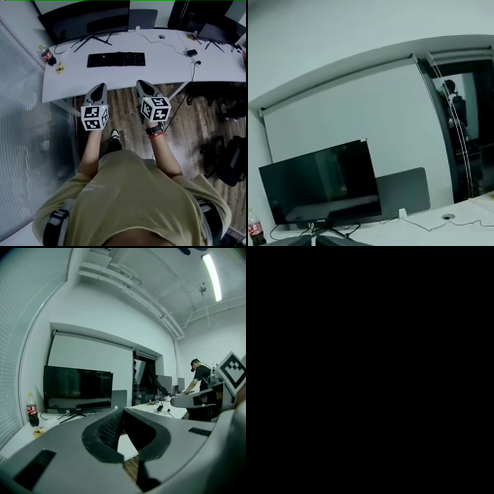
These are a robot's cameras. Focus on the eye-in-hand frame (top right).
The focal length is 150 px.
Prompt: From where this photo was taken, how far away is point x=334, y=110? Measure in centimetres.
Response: ~108.7 centimetres

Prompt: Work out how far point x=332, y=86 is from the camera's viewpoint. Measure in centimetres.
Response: ~113.5 centimetres

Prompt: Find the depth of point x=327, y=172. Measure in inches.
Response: ~25.5 inches

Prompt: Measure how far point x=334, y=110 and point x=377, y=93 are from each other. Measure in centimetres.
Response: ~33.2 centimetres

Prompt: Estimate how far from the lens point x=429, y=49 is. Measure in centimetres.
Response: ~119.7 centimetres

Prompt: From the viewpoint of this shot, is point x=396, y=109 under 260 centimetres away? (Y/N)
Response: Y

